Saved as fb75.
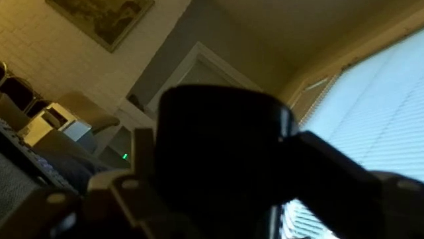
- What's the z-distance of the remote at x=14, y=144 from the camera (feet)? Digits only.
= 1.8
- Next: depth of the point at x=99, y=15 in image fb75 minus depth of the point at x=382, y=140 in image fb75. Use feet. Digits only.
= 6.4
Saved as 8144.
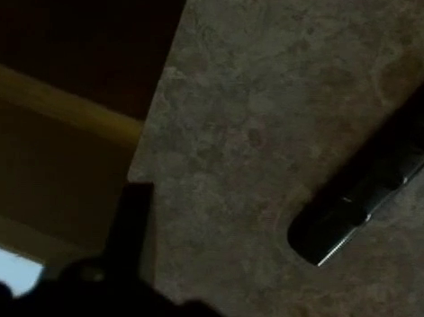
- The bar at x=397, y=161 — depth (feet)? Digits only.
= 1.7
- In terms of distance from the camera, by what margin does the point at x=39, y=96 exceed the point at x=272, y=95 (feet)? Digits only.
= 1.9
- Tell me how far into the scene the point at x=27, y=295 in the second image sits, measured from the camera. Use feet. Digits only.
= 0.4
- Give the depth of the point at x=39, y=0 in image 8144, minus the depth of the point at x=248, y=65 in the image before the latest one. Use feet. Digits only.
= -10.3
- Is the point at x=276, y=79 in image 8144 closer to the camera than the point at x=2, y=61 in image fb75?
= yes
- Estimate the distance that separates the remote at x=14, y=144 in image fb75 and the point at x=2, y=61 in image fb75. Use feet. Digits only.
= 11.6
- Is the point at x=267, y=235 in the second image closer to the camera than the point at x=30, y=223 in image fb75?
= no
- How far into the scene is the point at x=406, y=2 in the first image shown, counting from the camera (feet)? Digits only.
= 8.8
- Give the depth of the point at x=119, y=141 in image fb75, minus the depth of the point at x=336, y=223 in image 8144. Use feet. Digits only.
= 10.8
